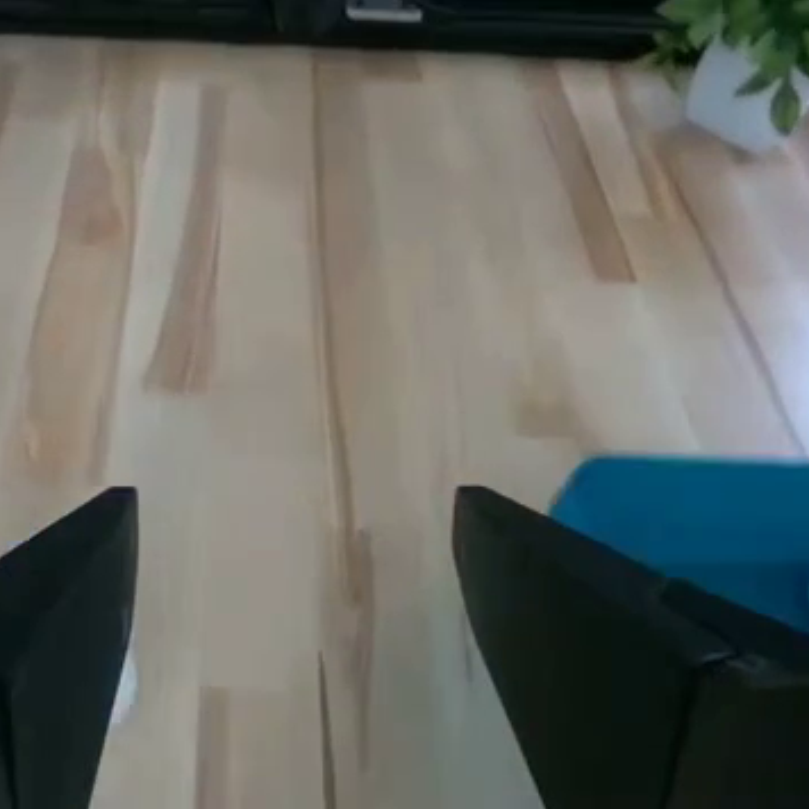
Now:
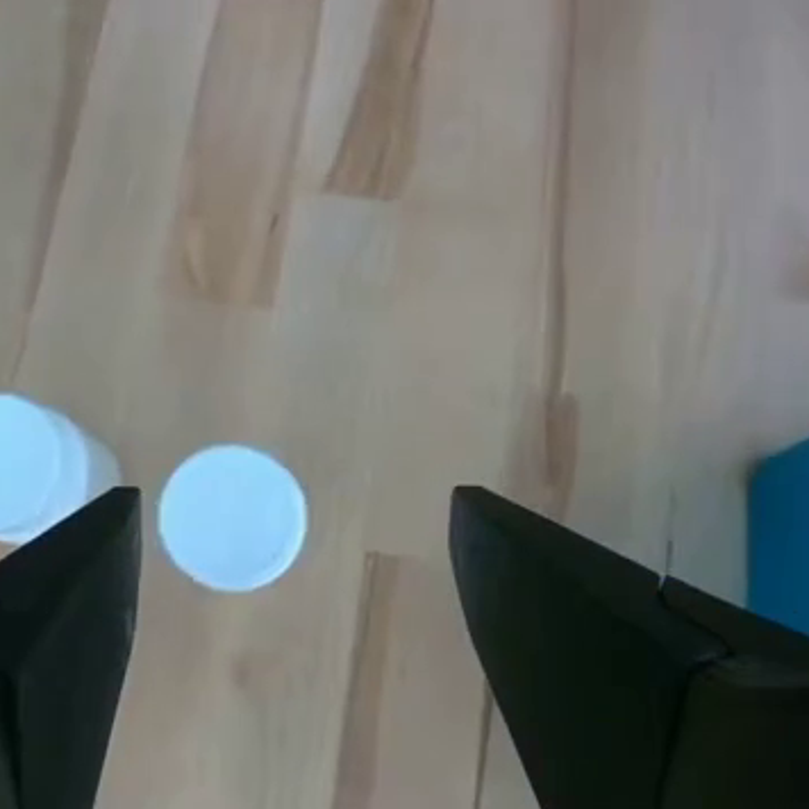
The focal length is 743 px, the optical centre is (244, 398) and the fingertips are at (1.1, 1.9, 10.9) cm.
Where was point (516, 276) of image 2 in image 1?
[306, 437]
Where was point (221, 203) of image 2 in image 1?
[56, 404]
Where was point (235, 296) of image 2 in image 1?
[70, 476]
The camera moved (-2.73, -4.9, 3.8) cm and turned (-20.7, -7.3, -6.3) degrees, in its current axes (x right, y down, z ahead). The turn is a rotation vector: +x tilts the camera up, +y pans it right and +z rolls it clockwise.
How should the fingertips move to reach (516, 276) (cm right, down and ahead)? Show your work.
Same point in image 1: (306, 437)
Lens distortion: small
With the camera's turn undone = (306, 437) rotated by (20.7, 7.3, 6.3) degrees = (420, 172)
Shift in y = 172 − 276 = -104 px
Pixels from centre = 172 − 398 = -226 px
Depth = (focal length × move down − pixels from centre × move ahead) / shift = (743 × (-4.9) − (-226) × 3.8) / (-104) = (-3640.7 − (-858.8)) / (-104) = -2781.9 / (-104) = 26.7 cm
Right of the camera = (x − centre x) × depth / focal length = (516 − 244) × 26.7 / 743 = 9.8 cm
Down from the camera = (y − centre y) × depth / focal length = (276 − 398) × 26.7 / 743 = -4.4 cm
Offset = (right, down, depth) − fingertips = (9.8, -4.4, 26.7) − (1.1, 1.9, 10.9) = (8.7, -6.3, 15.8) cm
Between the fingers? no
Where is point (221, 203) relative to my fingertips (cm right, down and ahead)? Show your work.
Same point in image 1: (56, 404)
Lens distortion: small
With the camera's turn undone = (56, 404) rotated by (20.7, 7.3, 6.3) degrees = (161, 111)
Shift in y = 111 − 203 = -92 px
Pixels from centre = 111 − 398 = -287 px
Depth = (focal length × move down − pixels from centre × move ahead) / shift = (743 × (-4.9) − (-287) × 3.8) / (-92) = (-3640.7 − (-1090.6)) / (-92) = -2550.1 / (-92) = 27.7 cm
Right of the camera = (x − centre x) × depth / focal length = (221 − 244) × 27.7 / 743 = -0.9 cm
Down from the camera = (y − centre y) × depth / focal length = (203 − 398) × 27.7 / 743 = -7.3 cm
Offset = (right, down, depth) − fingertips = (-0.9, -7.3, 27.7) − (1.1, 1.9, 10.9) = (-2.0, -9.2, 16.8) cm
Between the fingers? no
